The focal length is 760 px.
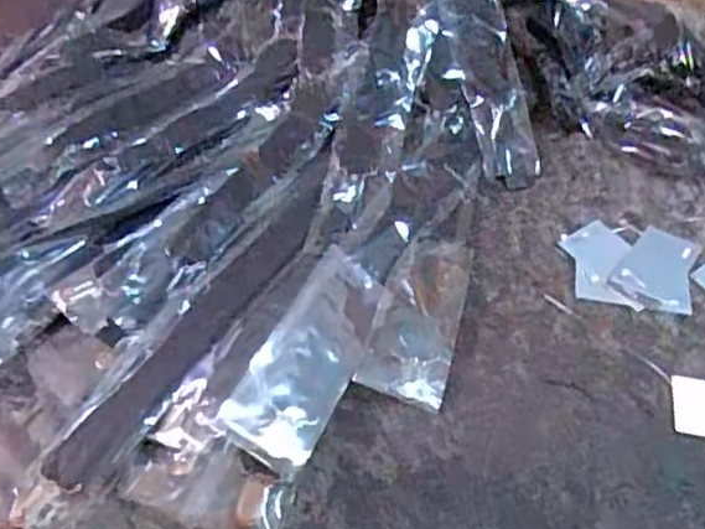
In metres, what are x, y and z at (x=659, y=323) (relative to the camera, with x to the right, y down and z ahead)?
(0.191, 0.037, 0.467)

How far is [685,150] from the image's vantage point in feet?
1.824

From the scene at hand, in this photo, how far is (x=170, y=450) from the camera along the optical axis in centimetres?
40.1

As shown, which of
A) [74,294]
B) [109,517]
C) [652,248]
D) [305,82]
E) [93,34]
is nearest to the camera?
[109,517]

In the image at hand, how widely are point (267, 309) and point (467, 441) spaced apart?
0.450 ft

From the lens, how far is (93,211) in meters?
0.521

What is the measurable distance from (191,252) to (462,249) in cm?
17.7

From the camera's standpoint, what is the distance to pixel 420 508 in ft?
1.271

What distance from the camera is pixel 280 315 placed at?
438mm

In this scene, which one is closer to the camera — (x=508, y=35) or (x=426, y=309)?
(x=426, y=309)

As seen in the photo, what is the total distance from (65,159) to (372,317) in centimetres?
26.4

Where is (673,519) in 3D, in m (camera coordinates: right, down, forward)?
(0.163, 0.129, 0.382)

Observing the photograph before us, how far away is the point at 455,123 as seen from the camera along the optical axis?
56.4 cm

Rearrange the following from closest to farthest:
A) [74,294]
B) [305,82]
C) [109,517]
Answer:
[109,517]
[74,294]
[305,82]

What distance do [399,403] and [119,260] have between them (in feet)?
0.642

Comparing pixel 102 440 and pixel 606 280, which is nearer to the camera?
pixel 102 440

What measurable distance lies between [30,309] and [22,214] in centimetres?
8.5

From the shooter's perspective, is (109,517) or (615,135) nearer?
(109,517)

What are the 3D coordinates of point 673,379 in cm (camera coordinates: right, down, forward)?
(18.6, 6.7, 43.6)

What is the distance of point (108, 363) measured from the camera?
443mm

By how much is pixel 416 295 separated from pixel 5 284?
253mm

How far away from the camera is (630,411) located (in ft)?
1.395

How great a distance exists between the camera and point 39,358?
1.481ft
